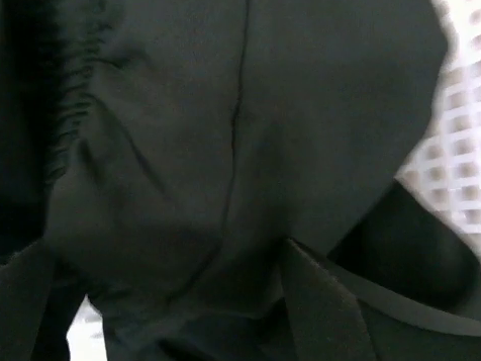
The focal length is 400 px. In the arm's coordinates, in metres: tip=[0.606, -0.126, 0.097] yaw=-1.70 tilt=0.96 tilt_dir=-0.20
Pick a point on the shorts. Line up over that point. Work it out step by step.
Shorts: at (183, 106)
Spot straight below the gripper: (166, 245)
Offset right in the picture ≈ 0.003 m
Offset up in the picture ≈ 0.044 m
Picture right, in the arm's axes = (cos(yaw), sin(yaw)) = (cos(-1.70), sin(-1.70)) = (-0.129, -0.992)
Picture up, in the arm's axes = (-sin(yaw), cos(yaw)) = (0.992, -0.129)
Move = offset right × picture right + offset up × picture up = 0.003 × (-0.129, -0.992) + 0.044 × (0.992, -0.129) = (0.043, -0.009) m
Goal = tip + move = (0.606, -0.126) + (0.043, -0.009) = (0.649, -0.135) m
Distance to move = √(0.043² + (-0.009)²) = 0.044 m
Lined up to begin with (within 0.02 m)? 0.044 ≥ 0.02, so no
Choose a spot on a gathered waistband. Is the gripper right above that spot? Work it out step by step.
Gathered waistband: at (67, 86)
Spot straight below the gripper: (166, 245)
Offset right in the picture ≈ -0.034 m
Offset up in the picture ≈ 0.052 m
Picture right, in the arm's axes = (cos(yaw), sin(yaw)) = (cos(-1.70), sin(-1.70)) = (-0.129, -0.992)
Picture up, in the arm's axes = (-sin(yaw), cos(yaw)) = (0.992, -0.129)
Move = offset right × picture right + offset up × picture up = -0.034 × (-0.129, -0.992) + 0.052 × (0.992, -0.129) = (0.056, 0.027) m
Goal = tip + move = (0.606, -0.126) + (0.056, 0.027) = (0.662, -0.099) m
Distance to move = √(0.056² + 0.027²) = 0.062 m
Lined up (within 0.02 m)? 0.062 ≥ 0.02, so no
